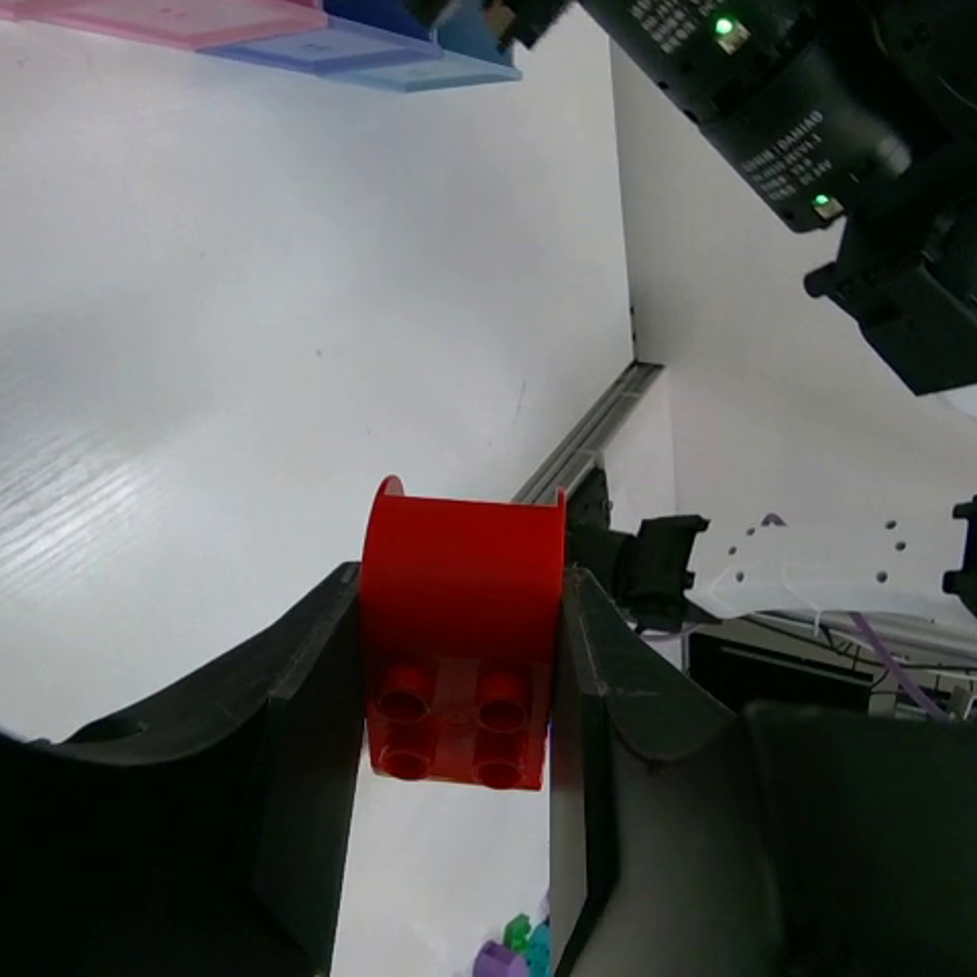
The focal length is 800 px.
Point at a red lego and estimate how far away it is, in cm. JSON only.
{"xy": [463, 579], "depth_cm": 12.4}
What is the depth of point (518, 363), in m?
0.610
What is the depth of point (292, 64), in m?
0.368
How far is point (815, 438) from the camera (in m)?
0.835
